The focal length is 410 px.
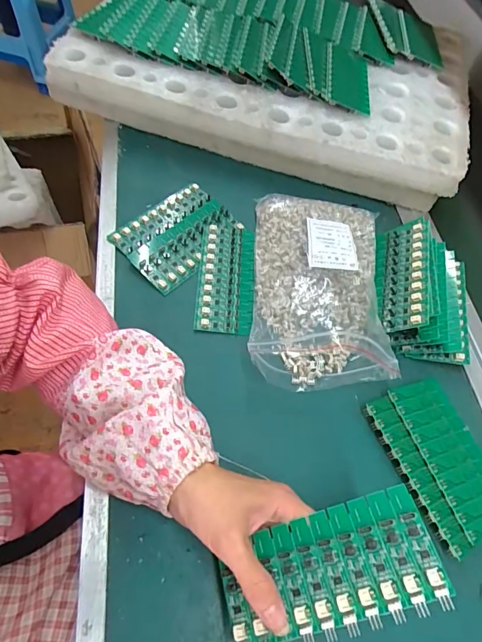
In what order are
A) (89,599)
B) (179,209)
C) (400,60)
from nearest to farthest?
(89,599)
(179,209)
(400,60)

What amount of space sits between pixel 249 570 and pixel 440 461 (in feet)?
0.690

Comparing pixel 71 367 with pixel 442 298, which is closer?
pixel 71 367

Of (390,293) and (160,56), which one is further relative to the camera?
(160,56)

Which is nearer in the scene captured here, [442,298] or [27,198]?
[442,298]

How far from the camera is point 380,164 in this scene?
49.8cm

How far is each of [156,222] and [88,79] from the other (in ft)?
0.707

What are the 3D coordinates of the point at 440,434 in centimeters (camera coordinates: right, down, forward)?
(18.8, 10.7, 38.3)

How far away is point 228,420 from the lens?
0.409m

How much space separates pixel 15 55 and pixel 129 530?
2235mm

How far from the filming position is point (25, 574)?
40.5cm

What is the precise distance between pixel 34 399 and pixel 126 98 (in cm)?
88.6

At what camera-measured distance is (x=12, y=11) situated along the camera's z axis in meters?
1.725

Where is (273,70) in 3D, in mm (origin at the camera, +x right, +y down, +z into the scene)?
(43, -327, 530)

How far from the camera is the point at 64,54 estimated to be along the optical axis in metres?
0.542

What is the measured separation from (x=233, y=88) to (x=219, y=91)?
0.025 m

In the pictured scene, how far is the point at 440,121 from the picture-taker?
1.806 feet

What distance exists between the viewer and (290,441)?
39.1 cm

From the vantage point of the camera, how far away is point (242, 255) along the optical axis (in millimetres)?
474

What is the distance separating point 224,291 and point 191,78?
31.2cm

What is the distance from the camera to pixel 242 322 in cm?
43.5

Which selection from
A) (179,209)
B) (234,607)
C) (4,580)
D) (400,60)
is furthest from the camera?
(400,60)

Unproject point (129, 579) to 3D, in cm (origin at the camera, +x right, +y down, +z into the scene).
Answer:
(-8.5, 19.7, 31.0)
